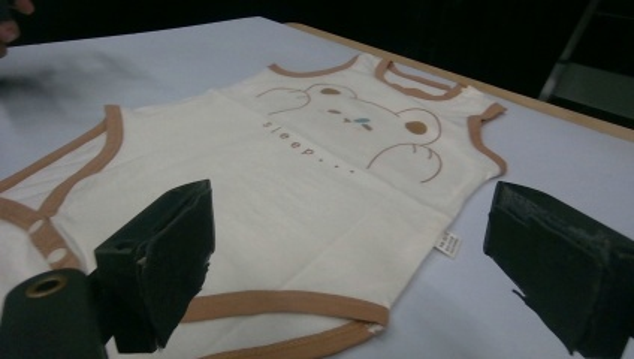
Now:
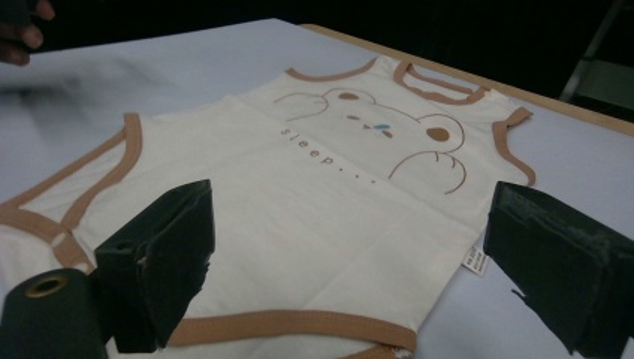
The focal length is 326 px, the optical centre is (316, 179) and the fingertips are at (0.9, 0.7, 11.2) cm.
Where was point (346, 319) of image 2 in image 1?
[322, 298]
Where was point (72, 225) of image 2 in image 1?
[50, 212]
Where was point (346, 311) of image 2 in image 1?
[322, 291]
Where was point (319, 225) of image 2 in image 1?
[298, 211]
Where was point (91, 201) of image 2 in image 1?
[70, 189]
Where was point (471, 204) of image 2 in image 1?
[445, 192]
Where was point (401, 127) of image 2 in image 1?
[380, 121]
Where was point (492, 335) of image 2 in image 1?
[462, 312]
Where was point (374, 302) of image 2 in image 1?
[350, 282]
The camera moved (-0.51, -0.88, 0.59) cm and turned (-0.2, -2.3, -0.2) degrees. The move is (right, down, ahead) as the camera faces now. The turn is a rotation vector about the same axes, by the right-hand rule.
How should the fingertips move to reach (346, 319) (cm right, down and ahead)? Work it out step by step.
Same point in image 1: (322, 298)
Lens distortion: small
Without the rotation = (322, 298) rotated by (0.2, 2.3, 0.2) degrees = (335, 297)
Shift in y = 297 - 319 = -22 px
Pixels from centre = 297 - 179 = 118 px
Depth = (focal length × move down - pixels from centre × move ahead) / shift = (326 × (-0.88) - 118 × 0.59) / (-22) = (-286.88 - 69.62) / (-22) = -356.5 / (-22) = 16.2 cm
Right of the camera = (x - centre x) × depth / focal length = (346 - 316) × 16.2 / 326 = 1.5 cm
Down from the camera = (y - centre y) × depth / focal length = (319 - 179) × 16.2 / 326 = 7.0 cm
From the fingertips = (right, down, depth) - fingertips = (1.5, 7.0, 16.2) - (0.9, 0.7, 11.2) = (0.6, 6.3, 5.0) cm
Between the fingers? no
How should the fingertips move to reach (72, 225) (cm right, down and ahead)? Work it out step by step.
Same point in image 1: (50, 212)
Lens distortion: small
Without the rotation = (50, 212) rotated by (0.2, 2.3, 0.2) degrees = (71, 209)
Shift in y = 209 - 225 = -16 px
Pixels from centre = 209 - 179 = 30 px
Depth = (focal length × move down - pixels from centre × move ahead) / shift = (326 × (-0.88) - 30 × 0.59) / (-16) = (-286.88 - 17.7) / (-16) = -304.58 / (-16) = 19.0 cm
Right of the camera = (x - centre x) × depth / focal length = (72 - 316) × 19.0 / 326 = -14.2 cm
Down from the camera = (y - centre y) × depth / focal length = (225 - 179) × 19.0 / 326 = 2.7 cm
From the fingertips = (right, down, depth) - fingertips = (-14.2, 2.7, 19.0) - (0.9, 0.7, 11.2) = (-15.1, 2.0, 7.8) cm
Between the fingers? no
